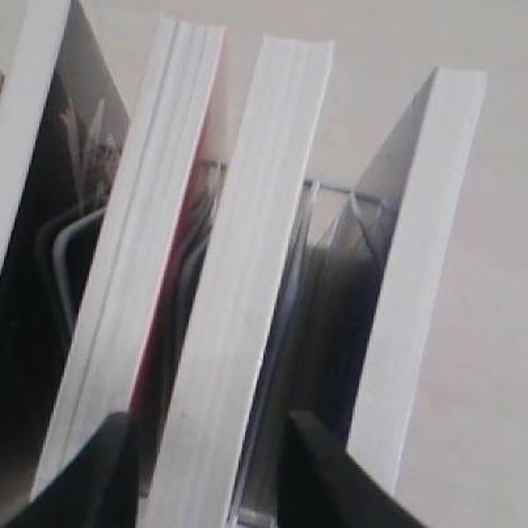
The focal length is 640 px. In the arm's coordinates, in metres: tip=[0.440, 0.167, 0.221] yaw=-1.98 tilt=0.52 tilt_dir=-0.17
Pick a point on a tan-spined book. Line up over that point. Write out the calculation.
Tan-spined book: pixel (237, 329)
Where the gripper would land: (222, 448)
Error right in the picture ≈ 0.002 m
Error up in the picture ≈ 0.026 m
Picture right, in the arm's axes = (cos(yaw), sin(yaw)) = (cos(-1.98), sin(-1.98)) = (-0.398, -0.917)
Picture up, in the arm's axes = (-sin(yaw), cos(yaw)) = (0.917, -0.398)
Move = error right × picture right + error up × picture up = 0.002 × (-0.398, -0.917) + 0.026 × (0.917, -0.398) = (0.023, -0.012) m
New position = tip + move = (0.440, 0.167) + (0.023, -0.012) = (0.463, 0.155) m
Distance to move = √(0.023² + (-0.012)²) = 0.026 m
Lined up before moving (within 0.02 m)? 0.026 ≥ 0.02, so no
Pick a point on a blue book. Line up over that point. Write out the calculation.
Blue book: pixel (419, 261)
Where the gripper would land: (222, 448)
Error right in the picture ≈ 0.042 m
Error up in the picture ≈ 0.042 m
Picture right, in the arm's axes = (cos(yaw), sin(yaw)) = (cos(-1.98), sin(-1.98)) = (-0.398, -0.917)
Picture up, in the arm's axes = (-sin(yaw), cos(yaw)) = (0.917, -0.398)
Move = error right × picture right + error up × picture up = 0.042 × (-0.398, -0.917) + 0.042 × (0.917, -0.398) = (0.022, -0.055) m
New position = tip + move = (0.440, 0.167) + (0.022, -0.055) = (0.462, 0.112) m
Distance to move = √(0.022² + (-0.055)²) = 0.059 m
Lined up before moving (within 0.02 m)? 0.059 ≥ 0.02, so no
